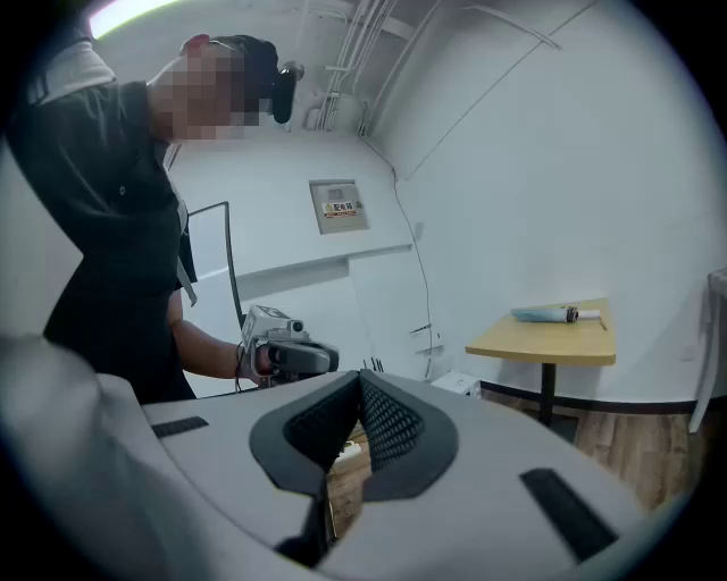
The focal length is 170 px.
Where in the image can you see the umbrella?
[553,316]

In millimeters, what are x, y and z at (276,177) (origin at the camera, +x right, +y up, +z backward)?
(-771, 976, -1274)

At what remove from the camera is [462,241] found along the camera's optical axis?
1.215 m

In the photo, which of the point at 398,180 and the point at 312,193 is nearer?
the point at 312,193

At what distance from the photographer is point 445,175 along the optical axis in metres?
1.172

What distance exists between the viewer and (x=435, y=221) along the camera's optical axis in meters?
1.411

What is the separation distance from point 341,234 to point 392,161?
111.7 cm

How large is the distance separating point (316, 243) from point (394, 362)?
1.185 metres

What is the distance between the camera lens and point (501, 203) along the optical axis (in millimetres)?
865

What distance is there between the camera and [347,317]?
1392mm

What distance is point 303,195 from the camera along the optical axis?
1331 mm

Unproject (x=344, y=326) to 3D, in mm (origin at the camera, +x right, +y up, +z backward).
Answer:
(-154, -317, -1374)

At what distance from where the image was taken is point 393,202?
5.289ft

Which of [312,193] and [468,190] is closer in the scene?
[468,190]

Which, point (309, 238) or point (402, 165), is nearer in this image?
point (309, 238)

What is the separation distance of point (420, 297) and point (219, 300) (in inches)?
63.46

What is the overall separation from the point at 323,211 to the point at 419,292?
3.738 feet

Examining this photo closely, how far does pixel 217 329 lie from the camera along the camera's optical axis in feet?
2.966
